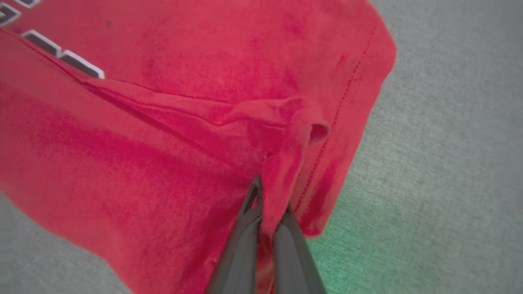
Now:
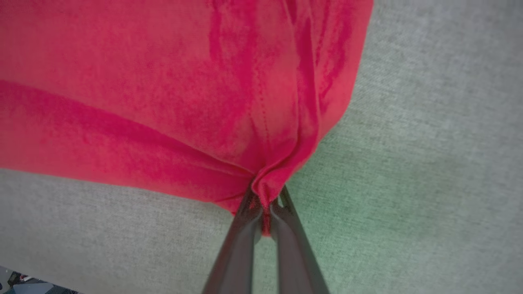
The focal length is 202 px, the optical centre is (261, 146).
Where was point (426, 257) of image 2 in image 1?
out of view
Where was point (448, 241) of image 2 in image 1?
out of view
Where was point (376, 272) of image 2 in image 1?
out of view
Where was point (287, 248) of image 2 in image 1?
on the gripper
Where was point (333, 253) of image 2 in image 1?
out of view
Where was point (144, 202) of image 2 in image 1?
out of view
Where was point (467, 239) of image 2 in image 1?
out of view
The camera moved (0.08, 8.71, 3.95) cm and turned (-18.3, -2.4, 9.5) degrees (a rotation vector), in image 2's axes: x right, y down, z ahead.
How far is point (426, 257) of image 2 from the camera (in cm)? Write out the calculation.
Same point in image 1: out of view, so can't triangulate
Depth by eye ≈ 9.9 cm
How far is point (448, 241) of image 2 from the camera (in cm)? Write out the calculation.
Same point in image 1: out of view, so can't triangulate
Depth by eye ≈ 9.6 cm
